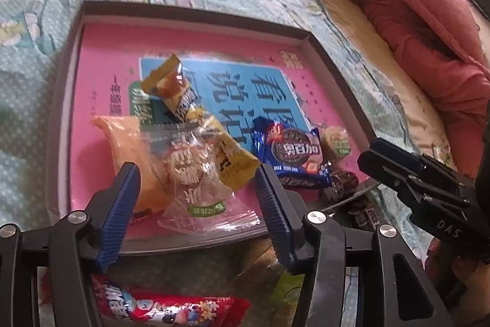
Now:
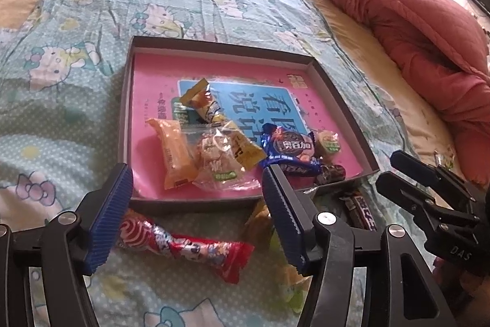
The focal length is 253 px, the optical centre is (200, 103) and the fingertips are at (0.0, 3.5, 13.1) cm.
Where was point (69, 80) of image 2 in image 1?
out of view
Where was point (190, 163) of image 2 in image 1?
[154, 186]
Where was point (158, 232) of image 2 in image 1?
[112, 297]
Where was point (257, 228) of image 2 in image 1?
[253, 278]
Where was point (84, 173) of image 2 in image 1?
[12, 198]
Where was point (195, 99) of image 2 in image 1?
[161, 85]
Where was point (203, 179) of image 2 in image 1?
[174, 214]
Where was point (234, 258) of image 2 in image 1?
[223, 319]
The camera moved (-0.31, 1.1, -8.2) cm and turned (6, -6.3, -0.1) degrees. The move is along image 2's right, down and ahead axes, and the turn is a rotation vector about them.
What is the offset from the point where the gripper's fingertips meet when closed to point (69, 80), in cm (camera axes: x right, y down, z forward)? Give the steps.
Match in image 1: out of view, so can't triangulate
Estimated depth: about 26.7 cm
Right of the camera: about -15.2 cm
Down from the camera: about -2.7 cm
Offset = (right, down, depth) - fingertips = (-15.2, -2.7, 26.7) - (0.0, 3.5, 13.1) = (-15.2, -6.2, 13.6) cm
Between the fingers? no
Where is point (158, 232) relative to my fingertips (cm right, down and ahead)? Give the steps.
Match in image 1: (112, 297)
Lens distortion: too large to triangulate
Estimated depth: about 17.0 cm
Right of the camera: about -3.1 cm
Down from the camera: about 9.7 cm
Offset = (right, down, depth) - fingertips = (-3.1, 9.7, 17.0) - (0.0, 3.5, 13.1) = (-3.1, 6.2, 3.9) cm
Between the fingers? no
